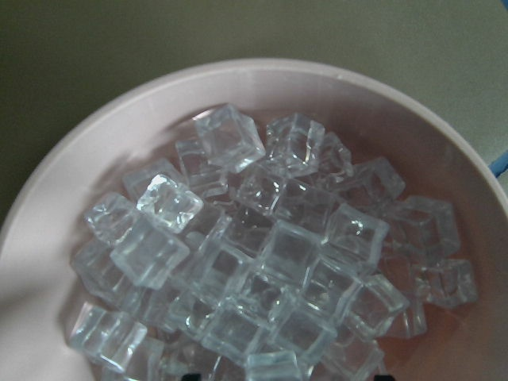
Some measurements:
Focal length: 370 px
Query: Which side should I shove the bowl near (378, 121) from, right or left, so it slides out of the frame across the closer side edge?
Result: left
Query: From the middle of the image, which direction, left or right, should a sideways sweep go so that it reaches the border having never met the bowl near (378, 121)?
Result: left
